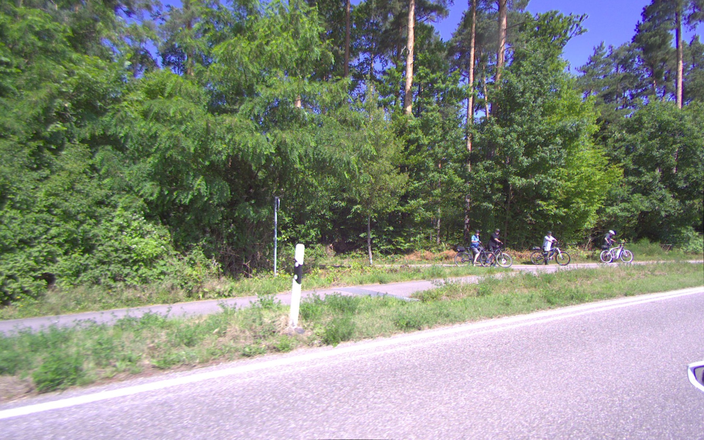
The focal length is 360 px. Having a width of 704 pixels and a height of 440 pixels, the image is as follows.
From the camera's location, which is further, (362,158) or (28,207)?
(362,158)

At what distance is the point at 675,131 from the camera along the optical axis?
24.9m

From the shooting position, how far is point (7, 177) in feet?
23.1

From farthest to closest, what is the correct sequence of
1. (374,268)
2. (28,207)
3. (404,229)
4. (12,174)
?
(404,229)
(374,268)
(28,207)
(12,174)

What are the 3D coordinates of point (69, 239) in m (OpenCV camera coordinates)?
(-6.26, 0.36, 7.93)

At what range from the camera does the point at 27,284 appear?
708 centimetres

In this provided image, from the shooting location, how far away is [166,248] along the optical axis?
30.0ft

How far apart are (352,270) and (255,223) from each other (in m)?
3.70

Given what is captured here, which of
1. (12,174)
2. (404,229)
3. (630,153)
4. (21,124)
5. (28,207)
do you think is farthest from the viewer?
(630,153)

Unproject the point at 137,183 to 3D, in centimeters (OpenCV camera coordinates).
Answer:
(-560, -97, 929)

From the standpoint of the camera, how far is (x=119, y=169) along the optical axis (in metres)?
9.24

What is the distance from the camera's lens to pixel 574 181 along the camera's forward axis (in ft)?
67.6

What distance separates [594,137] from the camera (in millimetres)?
23390

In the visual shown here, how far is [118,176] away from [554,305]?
10.3m

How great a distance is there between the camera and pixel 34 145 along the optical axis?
921 centimetres

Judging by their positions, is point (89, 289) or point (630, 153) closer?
point (89, 289)

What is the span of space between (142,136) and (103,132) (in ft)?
6.54

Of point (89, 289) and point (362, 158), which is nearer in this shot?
point (89, 289)

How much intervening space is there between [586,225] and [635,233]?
28.1 ft

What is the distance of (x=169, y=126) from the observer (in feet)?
27.5

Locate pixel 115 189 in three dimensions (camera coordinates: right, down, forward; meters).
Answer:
(-6.12, -0.82, 9.22)

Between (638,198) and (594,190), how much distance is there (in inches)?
96.8

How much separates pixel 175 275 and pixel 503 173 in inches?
662
